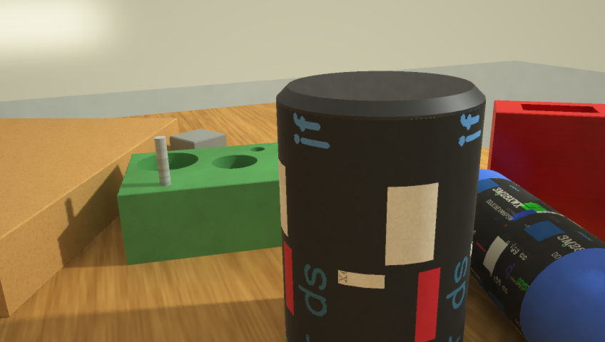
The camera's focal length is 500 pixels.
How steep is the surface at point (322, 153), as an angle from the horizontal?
Approx. 90 deg
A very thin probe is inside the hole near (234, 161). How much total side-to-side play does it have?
Approx. 2.9 cm
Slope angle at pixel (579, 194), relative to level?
Approx. 90 deg
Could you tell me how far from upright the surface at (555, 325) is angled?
Approx. 13 deg
